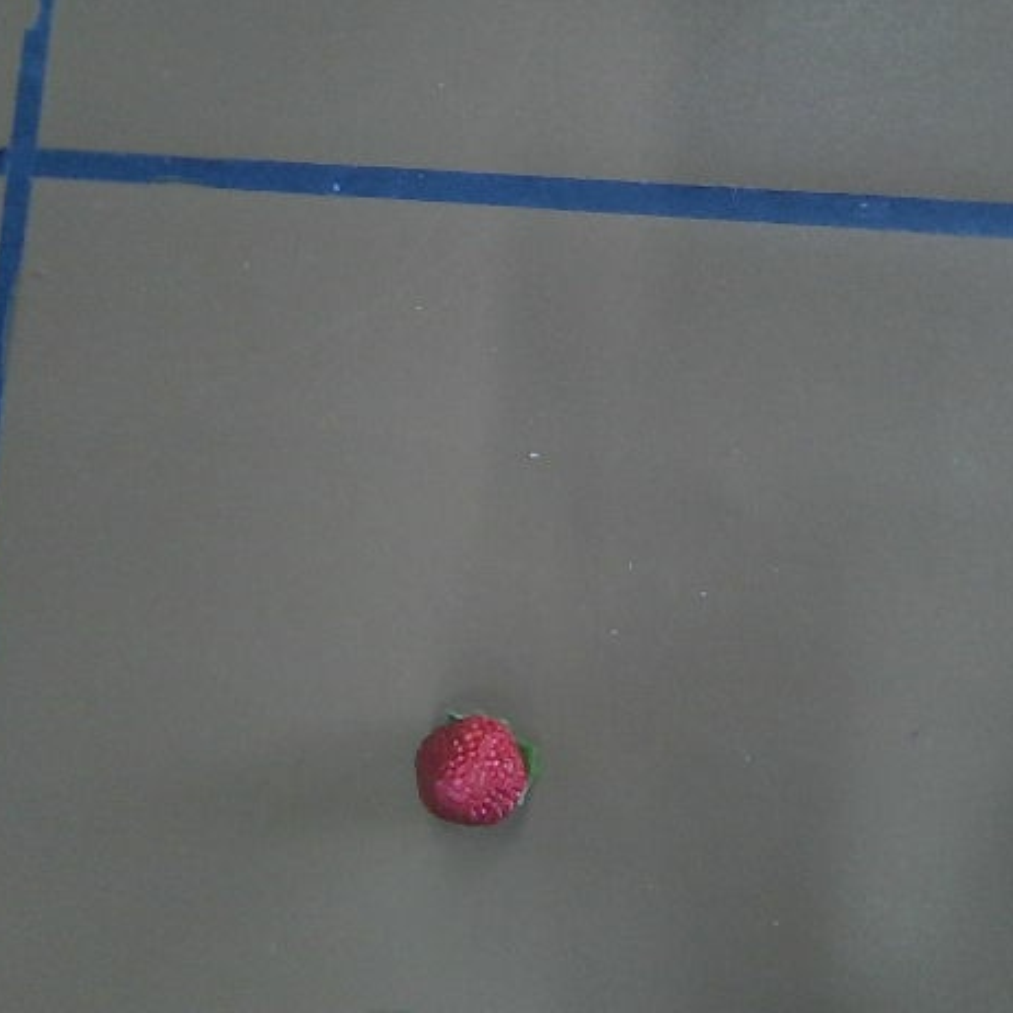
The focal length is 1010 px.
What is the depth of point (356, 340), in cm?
32.1
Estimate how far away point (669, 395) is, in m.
0.306
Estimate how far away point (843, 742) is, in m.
0.296
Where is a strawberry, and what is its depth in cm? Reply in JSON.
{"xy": [470, 761], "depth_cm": 28.6}
